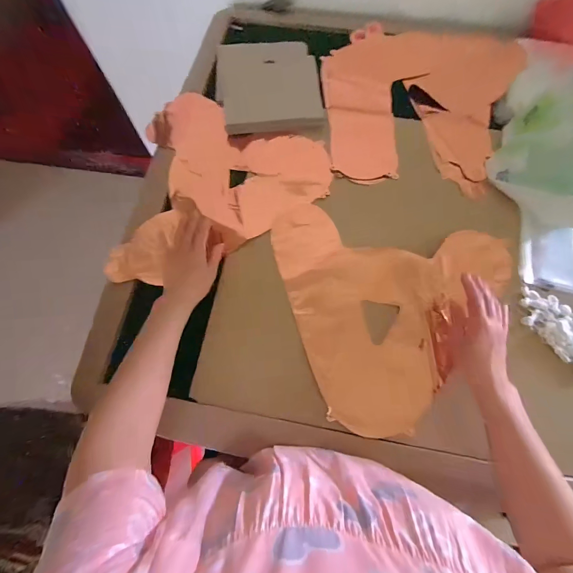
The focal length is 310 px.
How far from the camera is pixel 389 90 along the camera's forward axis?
0.657 metres

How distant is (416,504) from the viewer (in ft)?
1.004

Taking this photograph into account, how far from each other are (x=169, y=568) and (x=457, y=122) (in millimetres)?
803

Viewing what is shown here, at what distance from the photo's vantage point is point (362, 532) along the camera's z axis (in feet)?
0.876

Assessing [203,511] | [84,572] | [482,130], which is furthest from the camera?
[482,130]

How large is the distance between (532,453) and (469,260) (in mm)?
290

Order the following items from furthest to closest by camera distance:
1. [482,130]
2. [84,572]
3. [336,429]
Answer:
[482,130], [336,429], [84,572]

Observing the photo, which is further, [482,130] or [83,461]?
[482,130]

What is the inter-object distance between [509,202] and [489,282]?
0.160 metres

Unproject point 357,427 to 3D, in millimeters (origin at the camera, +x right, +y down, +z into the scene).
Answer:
(104, 207, 455)

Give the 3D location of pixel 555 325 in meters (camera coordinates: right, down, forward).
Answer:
(0.413, 0.060, 0.477)

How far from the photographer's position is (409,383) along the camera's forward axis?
0.463 meters

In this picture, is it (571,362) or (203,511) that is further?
(571,362)

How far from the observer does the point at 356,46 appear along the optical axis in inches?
27.46

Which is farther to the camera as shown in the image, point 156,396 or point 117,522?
point 156,396

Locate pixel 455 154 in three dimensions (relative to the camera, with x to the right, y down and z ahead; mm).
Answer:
(328, -255, 601)

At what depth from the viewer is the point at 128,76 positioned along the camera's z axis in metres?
0.745

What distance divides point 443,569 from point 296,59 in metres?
0.812

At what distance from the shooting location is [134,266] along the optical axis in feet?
1.817

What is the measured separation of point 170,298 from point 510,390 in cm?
46.9

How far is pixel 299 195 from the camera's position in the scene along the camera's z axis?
55.7 centimetres

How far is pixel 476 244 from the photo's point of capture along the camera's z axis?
0.521m

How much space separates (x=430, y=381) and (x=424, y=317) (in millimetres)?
97
